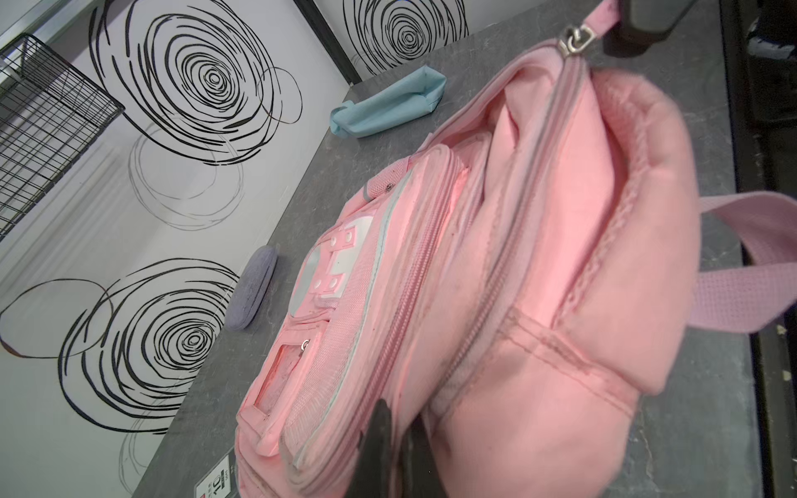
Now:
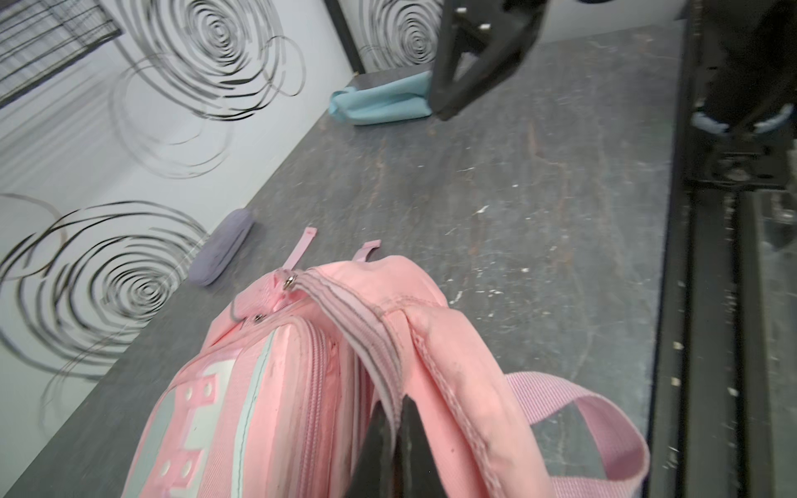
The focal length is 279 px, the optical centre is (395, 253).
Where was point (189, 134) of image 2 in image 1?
[204, 184]
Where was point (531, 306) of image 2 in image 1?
hidden
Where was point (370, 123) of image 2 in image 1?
[374, 132]
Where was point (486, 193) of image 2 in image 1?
hidden
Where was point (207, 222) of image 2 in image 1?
[236, 264]
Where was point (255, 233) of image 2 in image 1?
[280, 268]
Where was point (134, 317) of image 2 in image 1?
[185, 367]
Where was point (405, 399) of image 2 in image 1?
moved
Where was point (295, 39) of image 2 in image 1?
[286, 66]
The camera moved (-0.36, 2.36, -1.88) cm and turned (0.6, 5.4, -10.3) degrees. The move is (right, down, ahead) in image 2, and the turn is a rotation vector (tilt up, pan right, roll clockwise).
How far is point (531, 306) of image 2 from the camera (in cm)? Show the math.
Match in image 1: hidden, so can't triangulate
Estimated depth ≈ 28.7 cm
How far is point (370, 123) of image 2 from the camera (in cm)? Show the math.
Match in image 1: (374, 132)
Lens distortion: small, but non-square pixels can throw off triangulation
Estimated depth ≈ 59.8 cm
